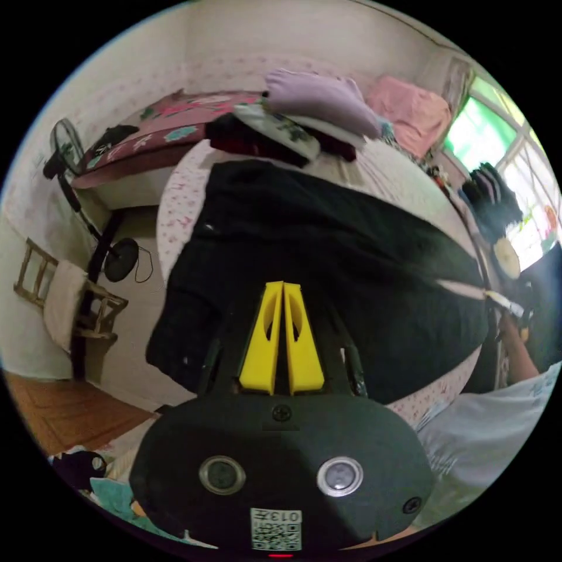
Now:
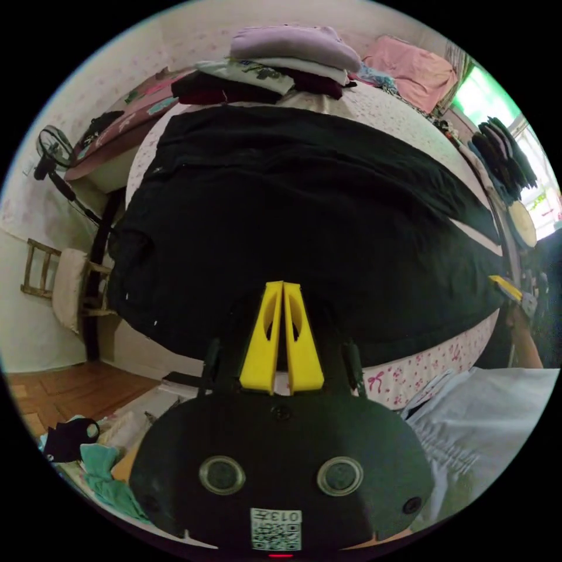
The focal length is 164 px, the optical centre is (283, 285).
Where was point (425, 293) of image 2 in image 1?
[419, 348]
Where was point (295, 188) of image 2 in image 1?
[334, 276]
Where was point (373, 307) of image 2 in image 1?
[384, 365]
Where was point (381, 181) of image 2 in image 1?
[394, 265]
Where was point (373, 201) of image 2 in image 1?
[387, 283]
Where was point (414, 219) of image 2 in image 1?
[414, 292]
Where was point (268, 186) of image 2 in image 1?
[313, 273]
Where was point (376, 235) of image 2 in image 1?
[388, 312]
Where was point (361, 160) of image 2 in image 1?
[377, 240]
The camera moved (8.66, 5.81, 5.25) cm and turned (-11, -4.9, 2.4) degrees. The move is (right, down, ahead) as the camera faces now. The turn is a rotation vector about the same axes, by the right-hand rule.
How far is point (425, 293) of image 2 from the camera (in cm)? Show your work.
Same point in image 1: (419, 348)
Lens distortion: too large to triangulate
Depth by eye ≈ 19.9 cm
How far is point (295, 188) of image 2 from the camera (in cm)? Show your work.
Same point in image 1: (334, 276)
Lens distortion: too large to triangulate
Depth by eye ≈ 19.1 cm
